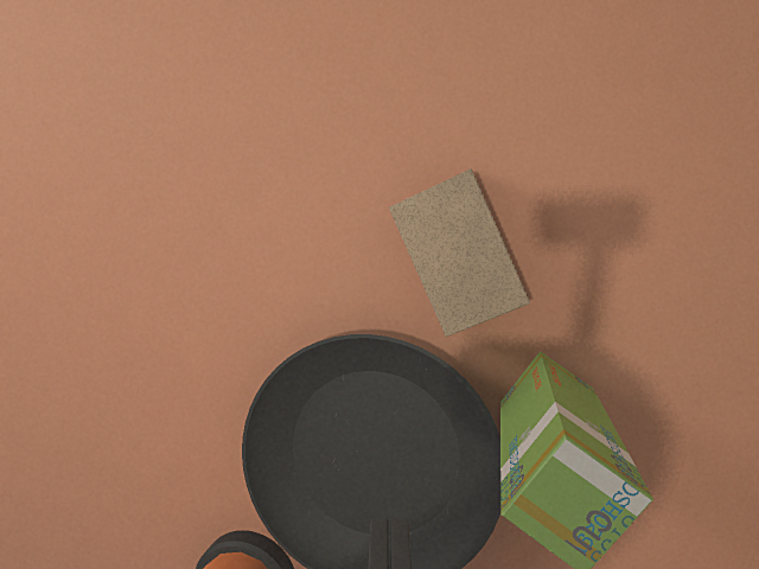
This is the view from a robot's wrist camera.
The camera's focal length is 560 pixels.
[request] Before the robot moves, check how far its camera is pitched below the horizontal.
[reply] 76°
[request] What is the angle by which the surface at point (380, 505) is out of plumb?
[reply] 90°
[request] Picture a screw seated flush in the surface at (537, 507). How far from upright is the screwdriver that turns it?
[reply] 0°
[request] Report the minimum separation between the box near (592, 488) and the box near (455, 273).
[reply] 1.6 inches
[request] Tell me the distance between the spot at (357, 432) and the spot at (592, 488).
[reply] 9.1 inches
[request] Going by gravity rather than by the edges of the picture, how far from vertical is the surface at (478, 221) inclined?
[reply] 90°
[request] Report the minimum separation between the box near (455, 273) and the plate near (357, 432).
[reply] 0.7 inches
